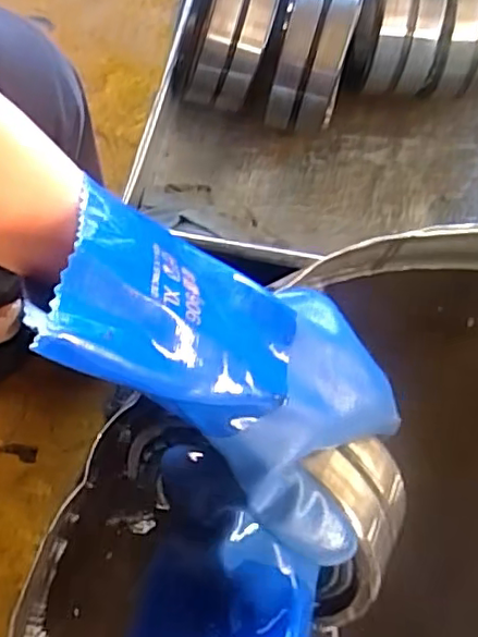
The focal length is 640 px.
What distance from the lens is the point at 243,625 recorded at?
32.9 cm

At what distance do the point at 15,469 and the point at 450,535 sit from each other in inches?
18.63

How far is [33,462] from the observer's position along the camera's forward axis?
2.383 feet

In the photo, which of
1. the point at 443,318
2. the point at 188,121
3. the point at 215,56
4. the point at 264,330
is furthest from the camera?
the point at 188,121

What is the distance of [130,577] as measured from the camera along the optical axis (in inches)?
16.94

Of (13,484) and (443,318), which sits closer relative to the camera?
(443,318)

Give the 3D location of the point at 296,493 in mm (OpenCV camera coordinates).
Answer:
(27, 84, 336)

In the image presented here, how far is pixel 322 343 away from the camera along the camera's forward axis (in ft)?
1.104

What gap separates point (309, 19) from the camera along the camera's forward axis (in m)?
0.572

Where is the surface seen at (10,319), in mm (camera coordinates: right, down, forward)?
(-232, -1, 634)

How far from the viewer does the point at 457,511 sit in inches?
17.91

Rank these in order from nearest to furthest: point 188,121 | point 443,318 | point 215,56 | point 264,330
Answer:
point 264,330
point 443,318
point 215,56
point 188,121

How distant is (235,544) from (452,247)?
0.786 ft

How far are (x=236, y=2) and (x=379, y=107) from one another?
0.217 meters

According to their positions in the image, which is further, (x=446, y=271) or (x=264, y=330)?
(x=446, y=271)

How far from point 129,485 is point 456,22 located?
1.690ft

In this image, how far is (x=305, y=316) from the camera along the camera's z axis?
0.338 m

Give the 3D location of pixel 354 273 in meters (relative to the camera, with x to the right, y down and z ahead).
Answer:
(0.082, -0.035, 0.480)

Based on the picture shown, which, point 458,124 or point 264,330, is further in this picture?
point 458,124

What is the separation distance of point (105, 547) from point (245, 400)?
0.628 feet

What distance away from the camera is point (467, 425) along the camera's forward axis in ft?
1.539

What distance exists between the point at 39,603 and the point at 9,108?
0.307 m

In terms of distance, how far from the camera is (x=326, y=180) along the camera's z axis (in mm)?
698
